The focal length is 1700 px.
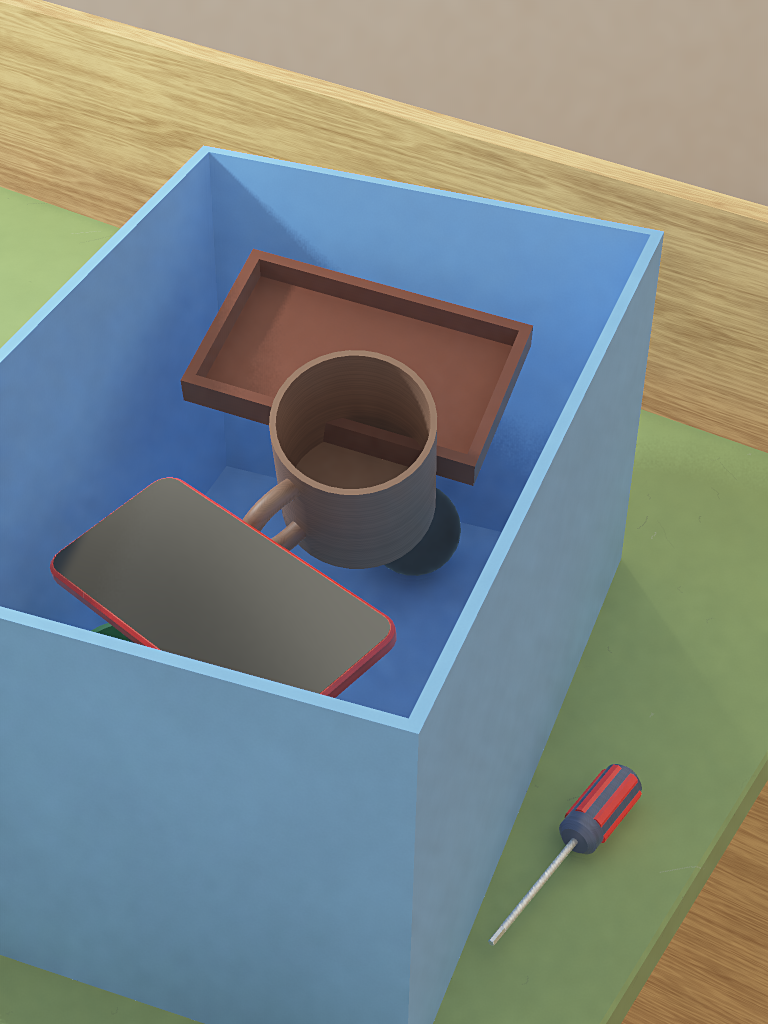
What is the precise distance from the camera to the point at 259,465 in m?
1.059

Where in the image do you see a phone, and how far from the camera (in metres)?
[221, 593], 0.734 metres

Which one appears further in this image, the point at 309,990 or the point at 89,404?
the point at 89,404

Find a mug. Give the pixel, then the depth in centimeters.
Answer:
(350,513), 77.6 centimeters

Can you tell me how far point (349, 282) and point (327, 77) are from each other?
7.227 feet

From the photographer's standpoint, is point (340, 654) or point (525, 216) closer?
point (340, 654)

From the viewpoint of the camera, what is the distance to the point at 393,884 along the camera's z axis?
647 millimetres

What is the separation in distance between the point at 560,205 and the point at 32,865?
60.6 centimetres

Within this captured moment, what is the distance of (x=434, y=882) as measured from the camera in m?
0.683

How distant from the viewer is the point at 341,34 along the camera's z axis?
295.0 centimetres

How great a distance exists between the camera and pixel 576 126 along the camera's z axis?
3102mm

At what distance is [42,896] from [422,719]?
0.236 m

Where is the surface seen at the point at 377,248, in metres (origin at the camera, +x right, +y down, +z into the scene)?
(-0.004, -0.145, 0.932)

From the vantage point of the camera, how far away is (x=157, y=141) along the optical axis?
4.287ft

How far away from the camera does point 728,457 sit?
1088 millimetres

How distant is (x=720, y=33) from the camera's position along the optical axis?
9.892 feet

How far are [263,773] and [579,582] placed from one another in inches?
11.18

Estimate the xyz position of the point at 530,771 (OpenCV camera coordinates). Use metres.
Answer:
(0.074, 0.132, 0.860)
